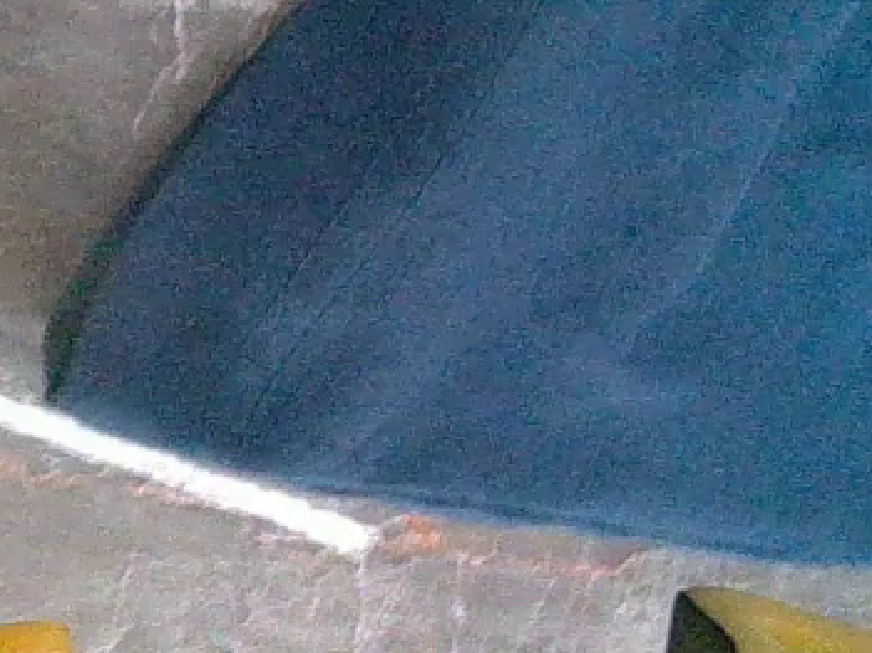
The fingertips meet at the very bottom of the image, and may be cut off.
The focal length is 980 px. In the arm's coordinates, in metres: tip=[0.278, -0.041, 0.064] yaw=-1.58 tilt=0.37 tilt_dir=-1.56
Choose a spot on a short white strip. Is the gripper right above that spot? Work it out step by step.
Short white strip: pixel (98, 440)
Spot straight below the gripper: (243, 397)
Error right in the picture: about -0.020 m
Error up in the picture: about -0.006 m
Picture right, in the arm's axes = (cos(yaw), sin(yaw)) = (cos(-1.58), sin(-1.58)) = (-0.009, -1.000)
Picture up, in the arm's axes = (-sin(yaw), cos(yaw)) = (1.000, -0.009)
Move = error right * picture right + error up * picture up = -0.020 * (-0.009, -1.000) + (-0.006) * (1.000, -0.009) = (-0.006, 0.020) m
New position = tip + move = (0.278, -0.041) + (-0.006, 0.020) = (0.272, -0.021) m
Distance to move = sqrt((-0.006)^2 + 0.020^2) = 0.021 m
Lined up (within 0.02 m)? 0.021 >= 0.02, so no
